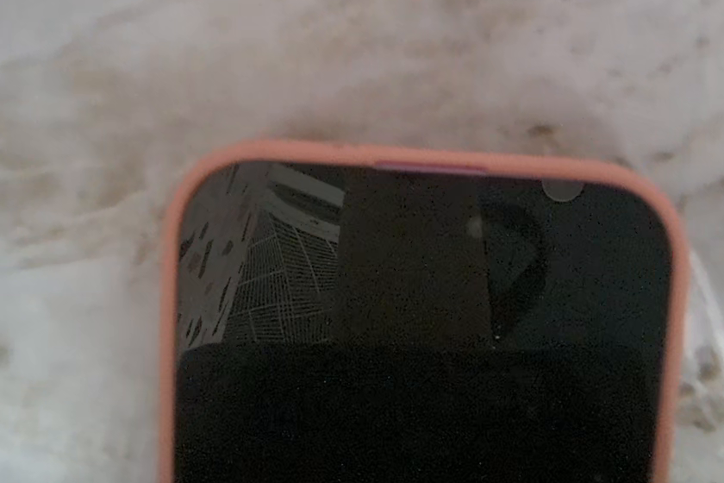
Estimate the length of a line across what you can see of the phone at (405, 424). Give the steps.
Actual span ≈ 7.3 cm
Edges: (162, 414), (667, 435)
Span in the image = sqrt((667 - 162)^2 + (435 - 414)^2) = 505 px
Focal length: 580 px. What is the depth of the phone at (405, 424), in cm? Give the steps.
Distance = focal length * actual span / span in the image = 580 * 7.3 / 505 = 8.4 cm
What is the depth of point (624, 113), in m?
0.090
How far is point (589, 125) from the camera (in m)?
0.091
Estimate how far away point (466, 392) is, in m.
0.083
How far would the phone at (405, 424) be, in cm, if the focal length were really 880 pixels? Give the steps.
Distance = focal length * actual span / span in the image = 880 * 7.3 / 505 = 12.7 cm
